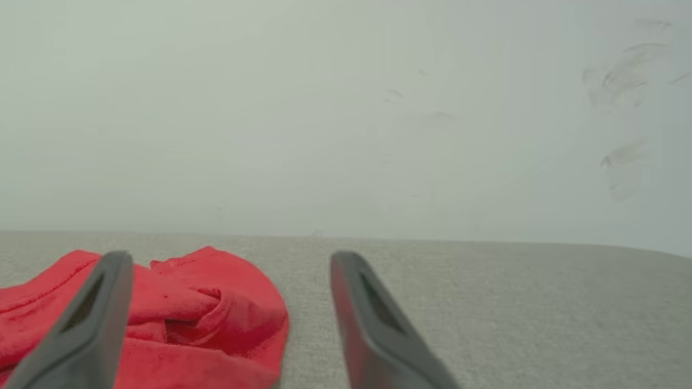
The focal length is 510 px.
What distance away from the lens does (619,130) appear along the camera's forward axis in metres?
0.650

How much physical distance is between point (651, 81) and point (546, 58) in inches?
4.55

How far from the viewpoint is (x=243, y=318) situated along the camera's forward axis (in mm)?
273

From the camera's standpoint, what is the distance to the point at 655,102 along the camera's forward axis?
2.103 feet

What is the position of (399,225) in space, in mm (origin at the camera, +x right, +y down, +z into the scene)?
(66, 41, 684)

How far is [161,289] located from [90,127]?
1.517 ft

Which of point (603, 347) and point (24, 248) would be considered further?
point (24, 248)

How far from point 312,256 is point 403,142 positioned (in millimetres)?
258

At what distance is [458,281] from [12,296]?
1.030ft

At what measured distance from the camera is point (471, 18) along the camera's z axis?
1.956ft

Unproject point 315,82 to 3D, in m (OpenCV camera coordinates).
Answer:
(-0.038, -0.132, 0.610)

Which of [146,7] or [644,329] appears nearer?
[644,329]

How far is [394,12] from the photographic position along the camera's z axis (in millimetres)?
588

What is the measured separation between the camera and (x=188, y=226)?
669 millimetres

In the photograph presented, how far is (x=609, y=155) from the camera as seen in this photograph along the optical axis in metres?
0.661

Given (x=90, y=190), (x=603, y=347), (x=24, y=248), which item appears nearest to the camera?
(x=603, y=347)

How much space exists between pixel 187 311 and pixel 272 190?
422 mm

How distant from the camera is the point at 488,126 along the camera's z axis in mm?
641

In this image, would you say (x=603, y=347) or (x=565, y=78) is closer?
(x=603, y=347)

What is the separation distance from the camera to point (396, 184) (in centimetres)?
66.4

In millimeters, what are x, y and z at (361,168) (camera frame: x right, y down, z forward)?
(17, -33, 653)

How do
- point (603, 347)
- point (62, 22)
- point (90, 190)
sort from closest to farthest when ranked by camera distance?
point (603, 347)
point (62, 22)
point (90, 190)

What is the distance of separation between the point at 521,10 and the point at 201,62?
35.2 centimetres
